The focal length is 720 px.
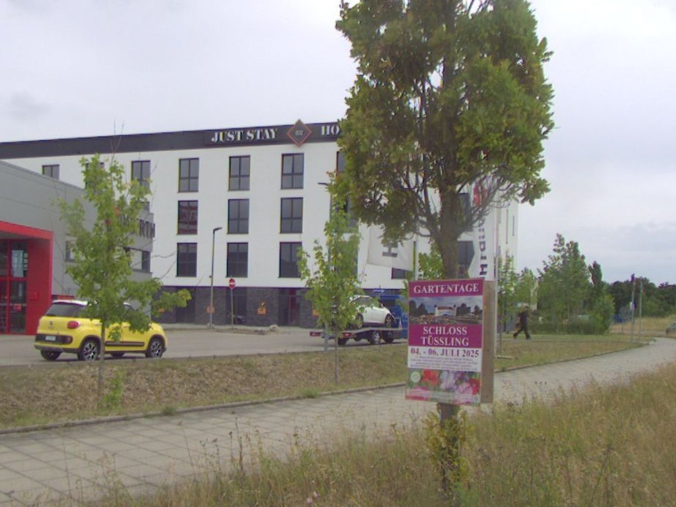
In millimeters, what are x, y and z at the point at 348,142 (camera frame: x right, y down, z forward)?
(57, -809, 5715)

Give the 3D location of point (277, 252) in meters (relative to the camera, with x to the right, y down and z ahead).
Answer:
(-4.57, -0.11, 53.85)

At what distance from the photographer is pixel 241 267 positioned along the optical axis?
54.6 meters

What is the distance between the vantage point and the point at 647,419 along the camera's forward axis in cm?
947

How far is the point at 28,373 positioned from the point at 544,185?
13.5 metres

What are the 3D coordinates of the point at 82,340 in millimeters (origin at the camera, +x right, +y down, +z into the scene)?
(-6585, 2139, 17874)

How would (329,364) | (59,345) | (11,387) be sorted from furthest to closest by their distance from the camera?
(329,364), (59,345), (11,387)

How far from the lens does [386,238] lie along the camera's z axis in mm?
5757

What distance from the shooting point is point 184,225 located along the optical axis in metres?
55.6

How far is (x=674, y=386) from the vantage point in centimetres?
1262

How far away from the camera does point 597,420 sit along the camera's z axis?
9687 millimetres

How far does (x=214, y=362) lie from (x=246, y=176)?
3571cm

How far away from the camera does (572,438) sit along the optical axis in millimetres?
8077

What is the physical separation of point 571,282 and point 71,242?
42.9m

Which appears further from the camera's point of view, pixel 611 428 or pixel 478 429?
pixel 611 428

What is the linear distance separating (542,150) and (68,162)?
57.0 m

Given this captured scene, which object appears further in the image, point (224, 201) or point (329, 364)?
point (224, 201)

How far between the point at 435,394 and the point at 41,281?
1058 inches

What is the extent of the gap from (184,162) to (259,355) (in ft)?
116

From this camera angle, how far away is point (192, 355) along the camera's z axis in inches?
827

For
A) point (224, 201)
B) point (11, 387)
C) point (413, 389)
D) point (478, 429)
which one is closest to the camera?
point (413, 389)

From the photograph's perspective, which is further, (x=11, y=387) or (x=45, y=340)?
(x=45, y=340)

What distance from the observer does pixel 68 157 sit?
5703cm
